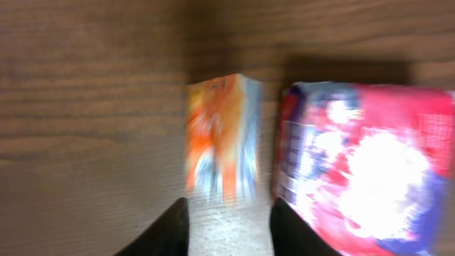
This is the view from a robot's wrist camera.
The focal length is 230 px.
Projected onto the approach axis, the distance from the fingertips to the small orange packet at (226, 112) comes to 90 millimetres.
